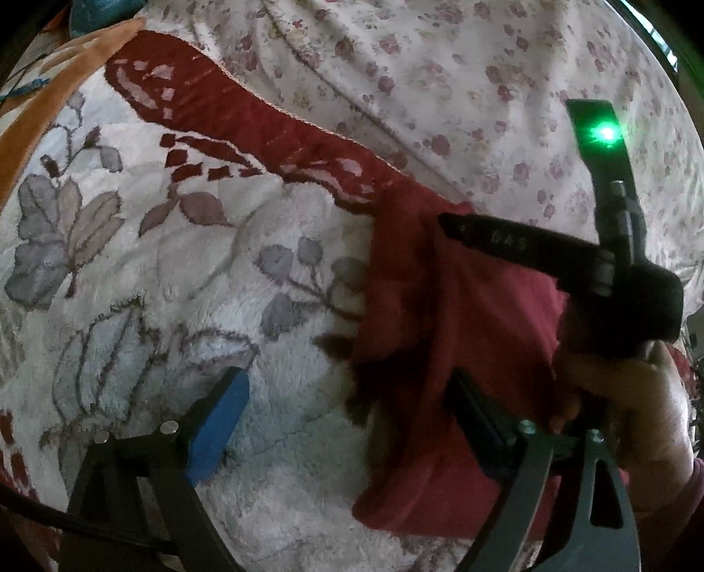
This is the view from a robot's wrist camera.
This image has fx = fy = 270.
> Where in the image do you see a small dark red garment, and how far from the camera (in meters)? If it isn't there, say 'absent'.
column 476, row 335, 0.138 m
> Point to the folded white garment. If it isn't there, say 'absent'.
absent
> Can you tell me whether the spot at column 489, row 364 or the spot at column 136, row 362 is closer to the camera?
the spot at column 136, row 362
